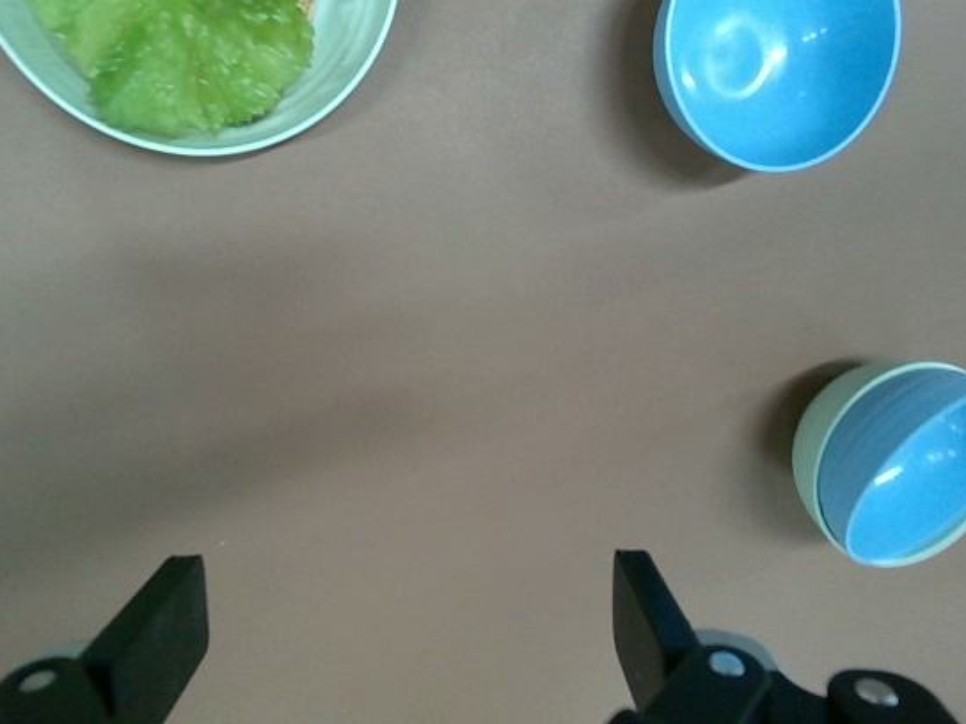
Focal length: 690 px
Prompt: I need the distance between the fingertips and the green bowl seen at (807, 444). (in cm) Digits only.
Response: 34.4

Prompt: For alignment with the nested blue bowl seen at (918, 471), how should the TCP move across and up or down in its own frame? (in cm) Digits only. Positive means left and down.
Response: (-31.7, 7.3)

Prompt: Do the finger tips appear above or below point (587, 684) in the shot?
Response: above

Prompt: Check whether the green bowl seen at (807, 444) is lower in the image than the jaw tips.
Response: no

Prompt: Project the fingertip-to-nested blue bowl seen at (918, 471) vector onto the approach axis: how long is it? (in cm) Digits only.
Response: 28.5

